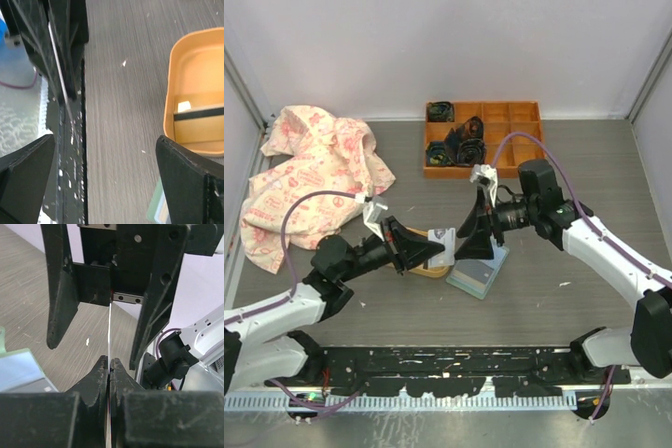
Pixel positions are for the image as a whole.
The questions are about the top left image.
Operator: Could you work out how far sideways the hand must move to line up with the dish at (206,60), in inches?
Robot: It's 6.5in to the right.
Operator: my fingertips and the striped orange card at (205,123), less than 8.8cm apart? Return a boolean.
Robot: False
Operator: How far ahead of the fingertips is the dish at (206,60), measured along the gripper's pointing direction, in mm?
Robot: Something like 196mm.
